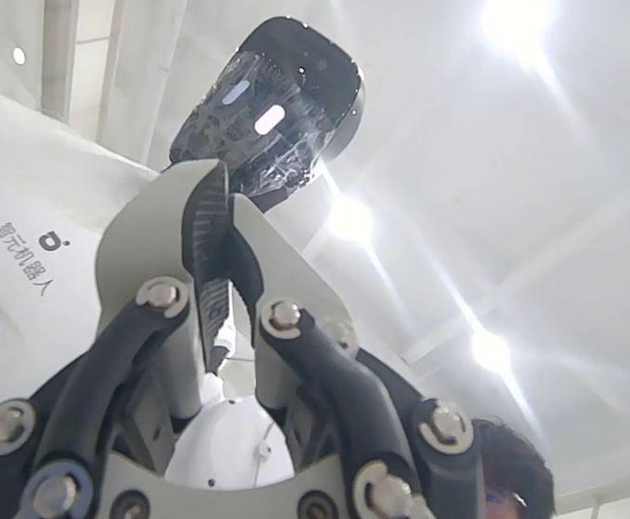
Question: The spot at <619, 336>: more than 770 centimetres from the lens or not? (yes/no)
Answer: No.

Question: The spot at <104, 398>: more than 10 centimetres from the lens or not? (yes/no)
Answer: No.

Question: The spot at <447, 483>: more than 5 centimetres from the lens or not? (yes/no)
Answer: Yes.

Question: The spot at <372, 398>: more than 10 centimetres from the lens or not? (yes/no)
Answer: No.

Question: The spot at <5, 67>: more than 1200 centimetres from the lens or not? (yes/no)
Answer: No.

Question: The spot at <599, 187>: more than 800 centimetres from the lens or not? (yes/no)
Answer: No.

